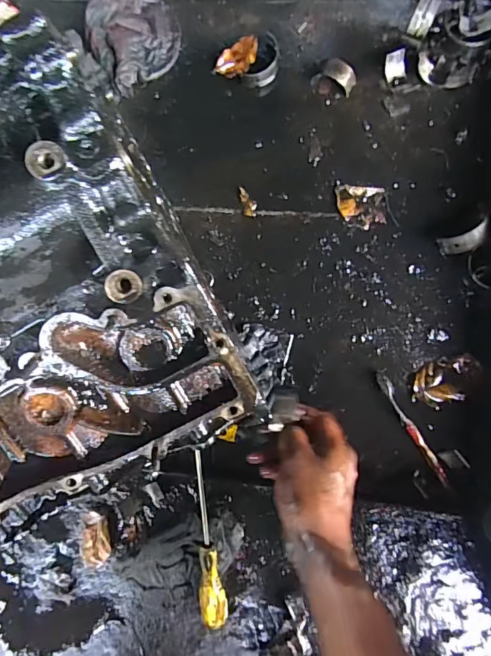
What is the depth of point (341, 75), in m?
0.61
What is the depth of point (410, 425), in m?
0.55
